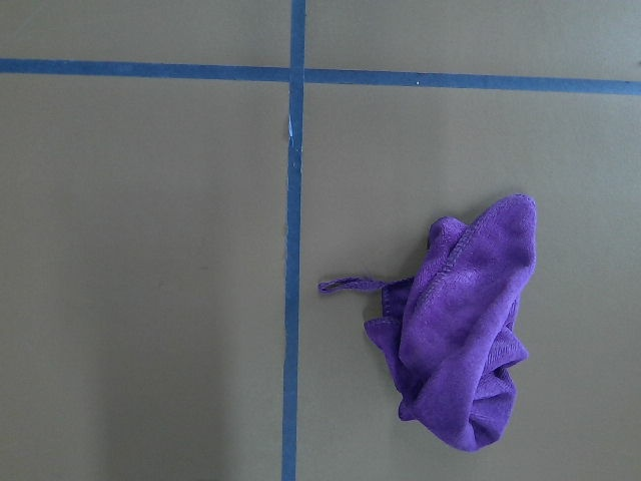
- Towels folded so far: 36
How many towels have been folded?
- 36 towels have been folded so far.
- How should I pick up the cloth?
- Pinch a raised fold and lift gently.
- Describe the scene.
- A crumpled purple cloth with a small loop lies on a plain grayish surface. Blue lines cross the surface, one running top to bottom and another running side to side near the top.
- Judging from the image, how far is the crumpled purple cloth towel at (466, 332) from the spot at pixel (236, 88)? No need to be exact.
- They're about 0.22 meters apart.
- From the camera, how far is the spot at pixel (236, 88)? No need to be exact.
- I'd say 0.33 meters.
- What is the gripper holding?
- No gripper is visible in the photo, and nothing appears to be held.
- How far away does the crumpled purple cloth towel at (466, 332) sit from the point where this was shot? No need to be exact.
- 0.28 meters or so.
